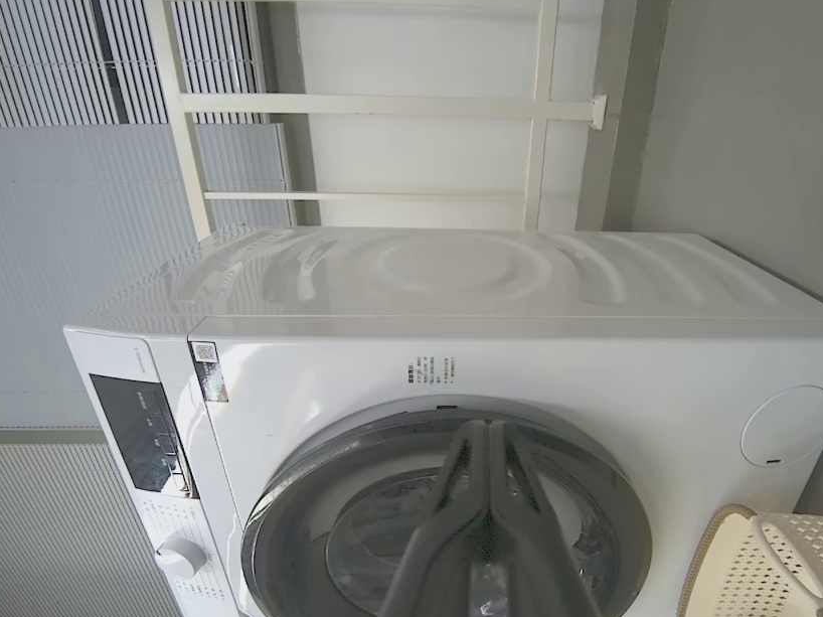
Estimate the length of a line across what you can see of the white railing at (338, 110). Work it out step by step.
Physical size ≈ 88.9 cm
Edges: (169, 116), (606, 103)
Size in the image = sqrt((606 - 169)^2 + (116 - 103)^2) = 437 px
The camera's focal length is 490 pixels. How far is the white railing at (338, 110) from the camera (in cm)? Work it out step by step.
Depth = focal length * physical size / size in the image = 490 * 88.9 / 437 = 99.7 cm
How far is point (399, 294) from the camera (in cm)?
51.5
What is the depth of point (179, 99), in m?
0.960
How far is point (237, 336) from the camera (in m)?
0.431
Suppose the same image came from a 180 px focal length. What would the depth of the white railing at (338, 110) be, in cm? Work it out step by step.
Depth = focal length * physical size / size in the image = 180 * 88.9 / 437 = 36.6 cm
